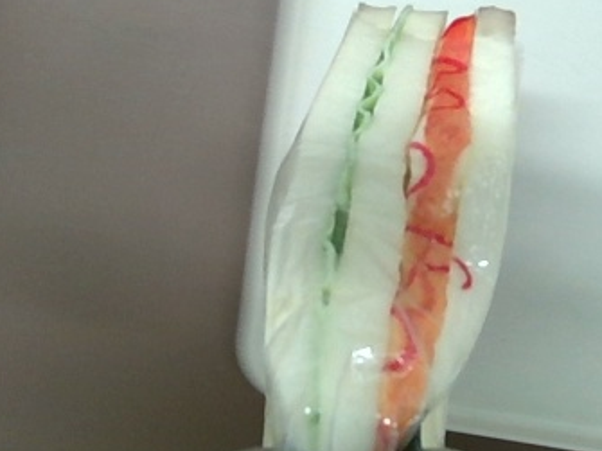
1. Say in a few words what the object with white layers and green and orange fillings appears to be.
A wrapped sandwich
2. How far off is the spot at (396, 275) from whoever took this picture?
0.140 metres
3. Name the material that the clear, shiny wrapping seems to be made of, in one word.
Plastic
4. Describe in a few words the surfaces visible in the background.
A white tray-like surface and a plain grey-brown surface
